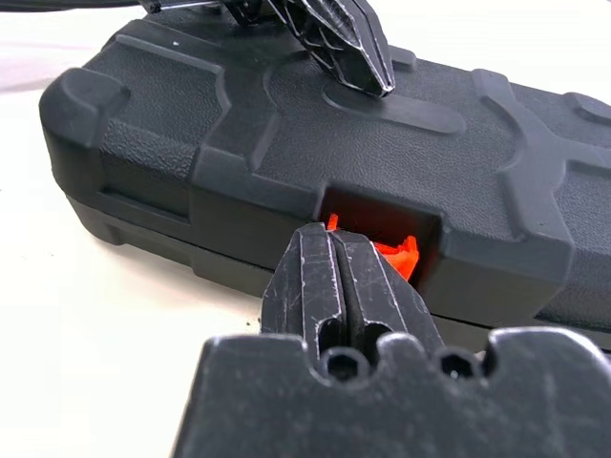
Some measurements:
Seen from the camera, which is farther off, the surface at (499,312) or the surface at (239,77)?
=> surface at (239,77)
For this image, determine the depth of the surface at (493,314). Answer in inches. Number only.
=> 4.8
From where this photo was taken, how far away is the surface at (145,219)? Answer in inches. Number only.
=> 5.3
